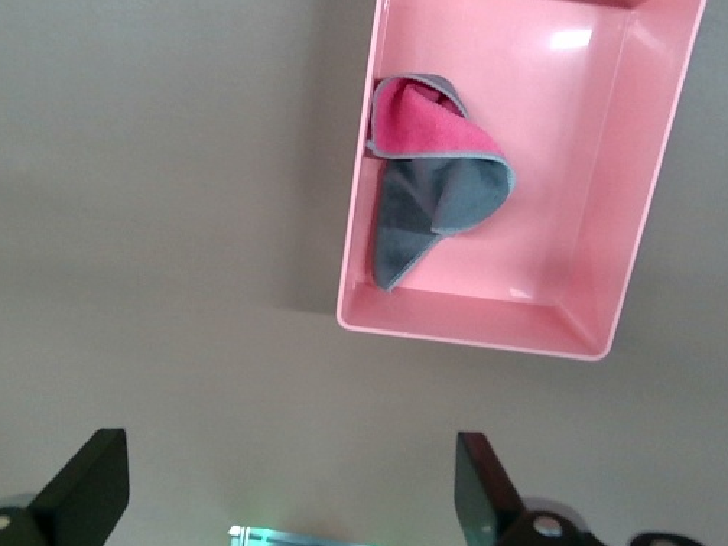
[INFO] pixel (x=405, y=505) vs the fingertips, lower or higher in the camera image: lower
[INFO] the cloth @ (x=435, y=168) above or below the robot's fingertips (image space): above
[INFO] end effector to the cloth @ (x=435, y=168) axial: 387 mm
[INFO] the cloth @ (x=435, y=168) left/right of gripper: right
